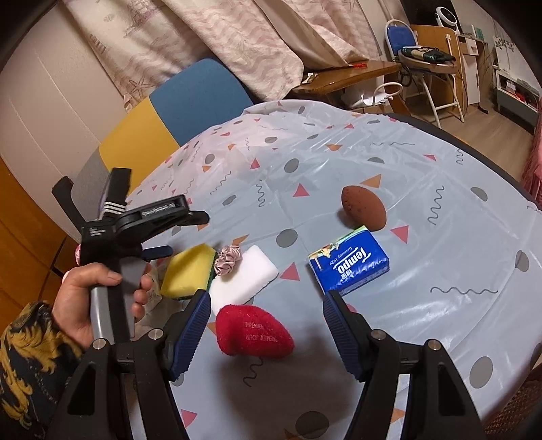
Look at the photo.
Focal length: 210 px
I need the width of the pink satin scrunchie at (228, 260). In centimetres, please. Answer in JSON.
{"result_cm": 2.6}
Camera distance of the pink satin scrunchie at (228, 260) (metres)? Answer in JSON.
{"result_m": 0.248}
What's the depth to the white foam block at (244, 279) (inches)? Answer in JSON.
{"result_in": 10.0}
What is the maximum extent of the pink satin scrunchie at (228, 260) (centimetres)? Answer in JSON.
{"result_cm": 4.7}
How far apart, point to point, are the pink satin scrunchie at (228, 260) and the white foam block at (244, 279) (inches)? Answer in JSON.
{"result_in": 1.3}
